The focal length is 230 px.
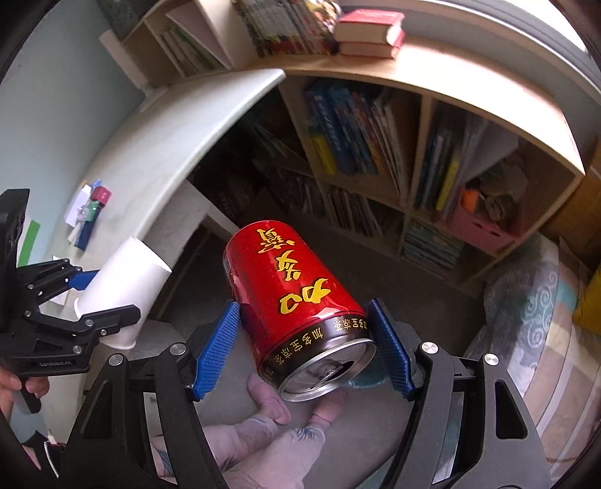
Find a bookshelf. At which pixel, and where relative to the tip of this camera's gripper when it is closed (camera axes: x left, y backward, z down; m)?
(376, 151), offset (-0.184, -0.407, -0.277)

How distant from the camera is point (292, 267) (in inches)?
4.35

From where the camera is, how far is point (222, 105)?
313mm

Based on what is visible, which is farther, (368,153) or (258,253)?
(368,153)

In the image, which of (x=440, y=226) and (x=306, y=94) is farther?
(x=440, y=226)

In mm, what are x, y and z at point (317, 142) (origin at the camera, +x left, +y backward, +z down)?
(-34, -556, -265)

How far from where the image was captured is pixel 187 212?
425 millimetres

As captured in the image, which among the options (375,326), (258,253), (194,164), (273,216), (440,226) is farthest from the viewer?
(273,216)

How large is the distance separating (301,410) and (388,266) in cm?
68.3

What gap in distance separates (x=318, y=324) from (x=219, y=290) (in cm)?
102.2

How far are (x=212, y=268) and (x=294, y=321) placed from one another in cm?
107.3

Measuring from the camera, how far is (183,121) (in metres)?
0.335

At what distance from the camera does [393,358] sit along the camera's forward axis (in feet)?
0.239

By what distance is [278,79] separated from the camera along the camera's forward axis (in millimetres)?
318

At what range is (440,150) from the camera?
35.2cm

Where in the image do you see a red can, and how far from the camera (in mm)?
(297, 297), 95 mm

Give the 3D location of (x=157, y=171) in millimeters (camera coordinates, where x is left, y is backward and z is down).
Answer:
(223, -287, -111)

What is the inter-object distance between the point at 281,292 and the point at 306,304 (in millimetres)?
13

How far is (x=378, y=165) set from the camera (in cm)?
58.2
